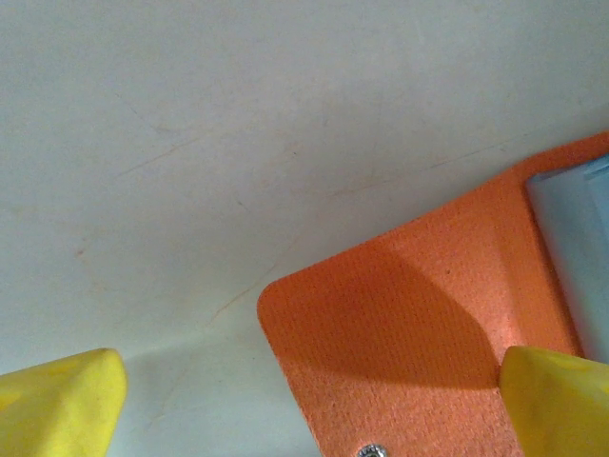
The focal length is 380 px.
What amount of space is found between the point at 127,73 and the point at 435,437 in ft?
0.436

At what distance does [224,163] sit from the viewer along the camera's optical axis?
103 millimetres

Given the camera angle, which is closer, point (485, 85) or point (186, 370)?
point (485, 85)

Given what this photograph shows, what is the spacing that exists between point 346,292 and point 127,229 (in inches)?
2.62

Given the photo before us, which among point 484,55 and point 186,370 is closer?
point 484,55

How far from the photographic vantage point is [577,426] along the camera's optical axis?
68 millimetres

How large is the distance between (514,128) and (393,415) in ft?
0.276

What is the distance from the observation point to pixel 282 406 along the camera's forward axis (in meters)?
0.117

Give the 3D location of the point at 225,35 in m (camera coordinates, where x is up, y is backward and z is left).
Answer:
(0.050, -0.097, 0.021)

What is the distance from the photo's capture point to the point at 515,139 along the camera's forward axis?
0.095 m

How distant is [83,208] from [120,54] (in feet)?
0.148

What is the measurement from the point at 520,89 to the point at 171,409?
0.455 ft

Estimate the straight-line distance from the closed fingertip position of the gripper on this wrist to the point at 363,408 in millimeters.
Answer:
25

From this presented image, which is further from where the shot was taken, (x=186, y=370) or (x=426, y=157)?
(x=186, y=370)

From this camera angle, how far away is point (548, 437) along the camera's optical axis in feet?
0.251

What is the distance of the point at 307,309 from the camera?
103 mm

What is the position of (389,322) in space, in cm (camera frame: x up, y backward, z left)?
(-2.5, -10.0, -2.3)

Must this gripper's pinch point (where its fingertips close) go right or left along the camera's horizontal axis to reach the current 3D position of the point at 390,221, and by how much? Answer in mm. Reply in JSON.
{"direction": "right", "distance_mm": 22}

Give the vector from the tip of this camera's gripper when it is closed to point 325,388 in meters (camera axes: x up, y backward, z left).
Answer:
(-0.011, -0.012, -0.004)

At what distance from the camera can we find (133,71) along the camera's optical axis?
101 millimetres

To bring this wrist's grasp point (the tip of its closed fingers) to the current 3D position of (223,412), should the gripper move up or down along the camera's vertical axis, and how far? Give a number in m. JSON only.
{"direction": "down", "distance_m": 0.025}

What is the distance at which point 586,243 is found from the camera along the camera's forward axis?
0.300ft

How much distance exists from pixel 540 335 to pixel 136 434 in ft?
0.423

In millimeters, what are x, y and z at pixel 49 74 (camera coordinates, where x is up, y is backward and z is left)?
(43, -103, 71)

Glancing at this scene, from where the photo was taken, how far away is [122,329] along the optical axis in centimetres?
11.7
